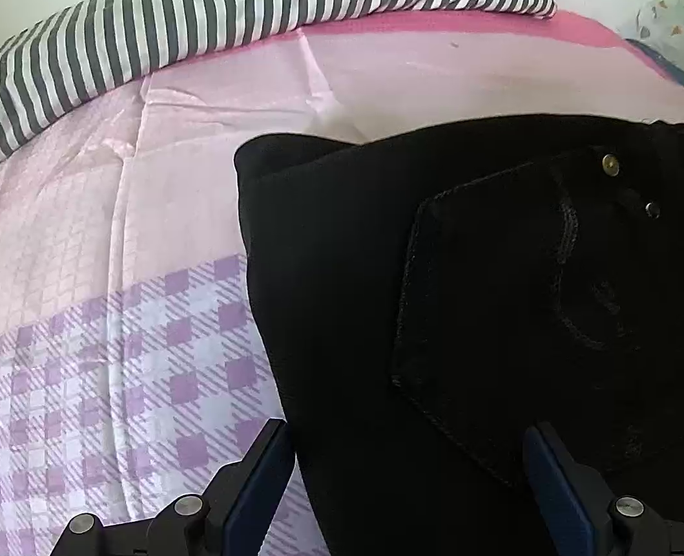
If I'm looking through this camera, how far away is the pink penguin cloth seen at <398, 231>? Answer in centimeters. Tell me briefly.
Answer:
I don't see a pink penguin cloth.
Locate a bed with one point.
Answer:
<82, 284>
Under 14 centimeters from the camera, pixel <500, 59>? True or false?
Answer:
False
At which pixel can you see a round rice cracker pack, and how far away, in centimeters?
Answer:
I don't see a round rice cracker pack.
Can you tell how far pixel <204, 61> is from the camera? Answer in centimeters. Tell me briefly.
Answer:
31 centimeters.
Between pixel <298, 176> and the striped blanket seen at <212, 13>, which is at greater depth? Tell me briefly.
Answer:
The striped blanket seen at <212, 13>.
